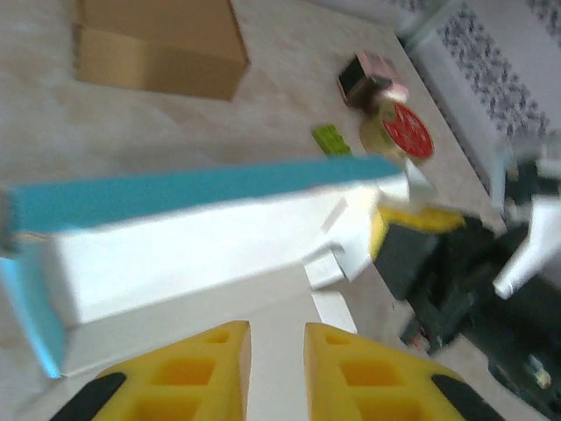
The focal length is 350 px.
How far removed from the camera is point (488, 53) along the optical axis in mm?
624

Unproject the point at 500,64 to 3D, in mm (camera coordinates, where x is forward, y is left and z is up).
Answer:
(610, -403, 266)

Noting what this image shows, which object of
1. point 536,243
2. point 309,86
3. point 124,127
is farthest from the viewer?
point 309,86

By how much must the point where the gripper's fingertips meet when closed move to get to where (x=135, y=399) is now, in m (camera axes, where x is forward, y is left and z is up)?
(-0.037, 0.024, 0.003)

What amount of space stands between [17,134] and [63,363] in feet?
0.553

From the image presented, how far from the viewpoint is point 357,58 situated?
458mm

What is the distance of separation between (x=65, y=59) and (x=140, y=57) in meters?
0.068

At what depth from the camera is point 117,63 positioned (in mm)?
294

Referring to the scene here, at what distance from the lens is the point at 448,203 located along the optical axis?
0.500 m

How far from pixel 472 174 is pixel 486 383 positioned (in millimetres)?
339

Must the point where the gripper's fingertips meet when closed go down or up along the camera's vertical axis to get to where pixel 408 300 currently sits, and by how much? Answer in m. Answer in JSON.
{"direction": "down", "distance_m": 0.025}

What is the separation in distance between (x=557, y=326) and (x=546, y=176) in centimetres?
7.7

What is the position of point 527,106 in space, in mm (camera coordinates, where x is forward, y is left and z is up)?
(579, -429, 181)

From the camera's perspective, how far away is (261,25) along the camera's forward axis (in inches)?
18.48

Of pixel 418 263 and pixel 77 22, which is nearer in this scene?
pixel 418 263

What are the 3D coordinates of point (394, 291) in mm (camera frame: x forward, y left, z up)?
(237, -82, -54)

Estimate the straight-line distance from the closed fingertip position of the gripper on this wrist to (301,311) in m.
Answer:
0.215

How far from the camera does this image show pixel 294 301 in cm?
30.3

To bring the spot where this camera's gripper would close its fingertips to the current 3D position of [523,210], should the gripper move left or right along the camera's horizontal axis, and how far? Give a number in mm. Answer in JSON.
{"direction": "right", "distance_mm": 122}

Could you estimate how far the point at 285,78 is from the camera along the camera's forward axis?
0.442 m

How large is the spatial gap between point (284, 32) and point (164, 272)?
16.02 inches

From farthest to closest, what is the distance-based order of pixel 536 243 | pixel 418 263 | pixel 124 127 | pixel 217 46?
pixel 217 46
pixel 124 127
pixel 418 263
pixel 536 243

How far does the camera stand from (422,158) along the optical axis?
0.441m

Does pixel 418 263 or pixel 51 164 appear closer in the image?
pixel 418 263

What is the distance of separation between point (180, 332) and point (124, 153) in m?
0.154

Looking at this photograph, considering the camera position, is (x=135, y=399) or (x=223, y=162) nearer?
(x=135, y=399)

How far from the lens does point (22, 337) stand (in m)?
0.203
